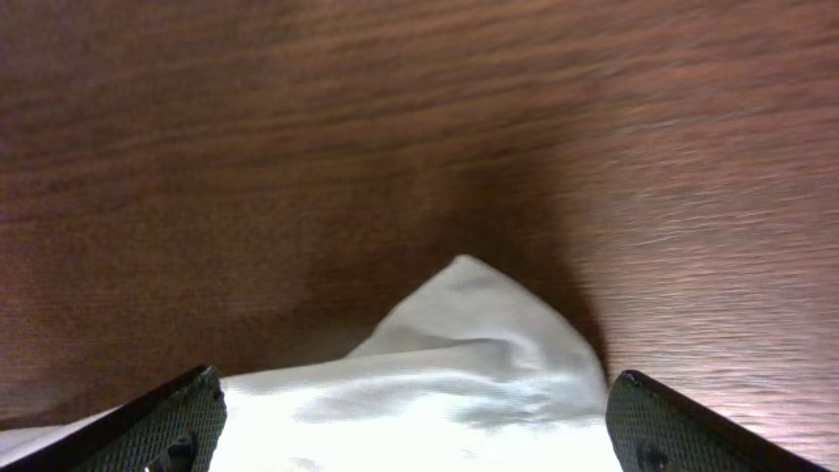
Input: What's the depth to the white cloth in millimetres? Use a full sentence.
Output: In this image, the depth of the white cloth is roughly 105 mm.
